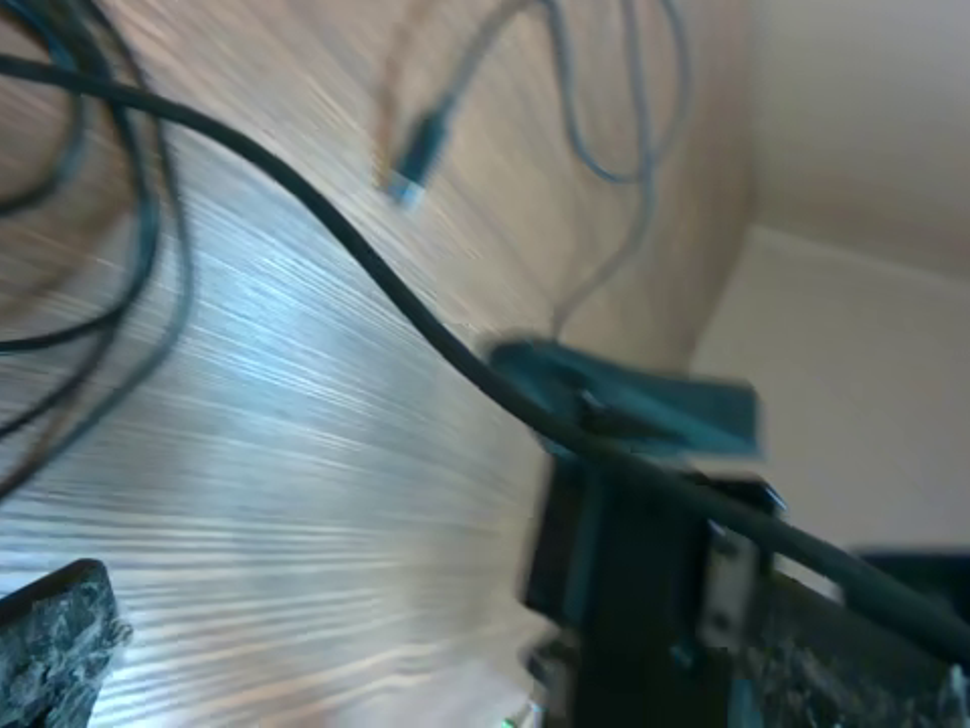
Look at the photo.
For a straight-on approach to the plug at 417,162, what lateral and vertical repositioning does the gripper need first? Measure in centimetres.
=> left by 0.9 cm, up by 2.6 cm
How much approach distance remains between the fingertips and the plug at 417,162? Measure in centimetres.
=> approximately 22.3 cm
